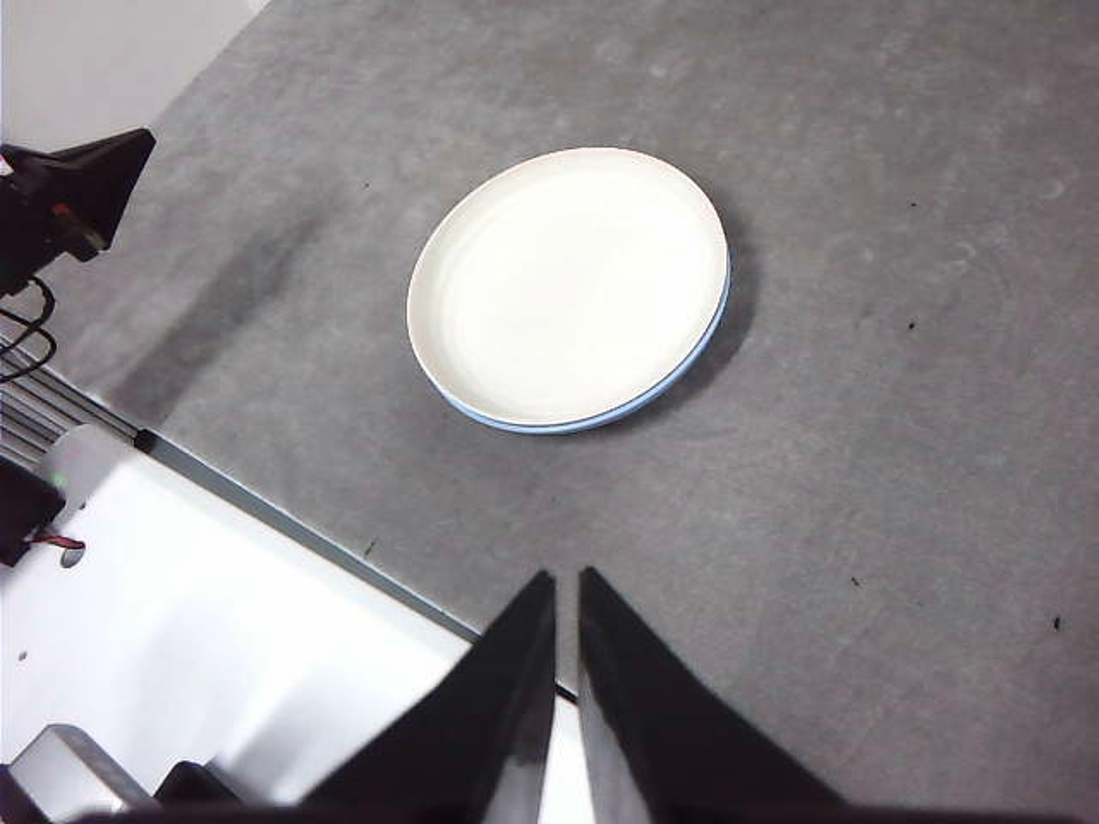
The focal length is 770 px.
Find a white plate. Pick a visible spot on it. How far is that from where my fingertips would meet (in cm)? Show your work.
Where the fingertips would meet: at (569, 595), depth ≈ 12.3 cm
White plate: at (572, 284), depth ≈ 50.1 cm
Forward = object depth − fingertip depth = 50.1 − 12.3 = 37.8 cm
Right of the fingertips ≈ 0.5 cm
Down from the fingertips ≈ -11.1 cm
Straight-line distance = √(forward² + right² + down²) = √(37.8² + 0.5² + (-11.1)²) = 39.4 cm
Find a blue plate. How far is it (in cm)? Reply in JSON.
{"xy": [593, 418], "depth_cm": 42.9}
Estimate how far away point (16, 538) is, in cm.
51.5
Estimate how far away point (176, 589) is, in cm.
48.1
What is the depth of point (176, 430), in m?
0.557
